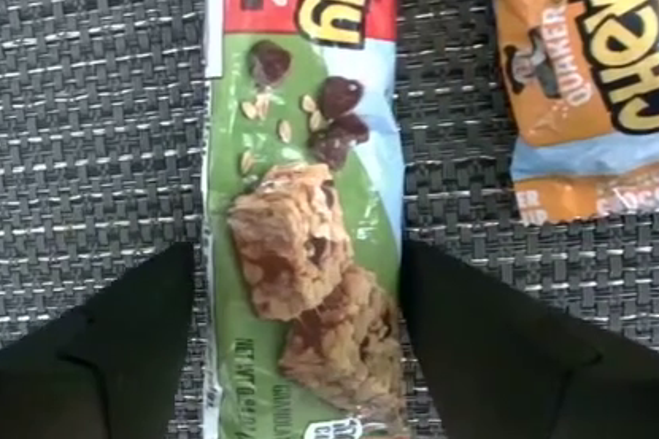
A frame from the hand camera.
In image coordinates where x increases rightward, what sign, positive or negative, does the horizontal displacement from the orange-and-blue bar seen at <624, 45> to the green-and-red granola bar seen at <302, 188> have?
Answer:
negative
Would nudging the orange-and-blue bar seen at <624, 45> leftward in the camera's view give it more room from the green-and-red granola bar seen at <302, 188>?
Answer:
no
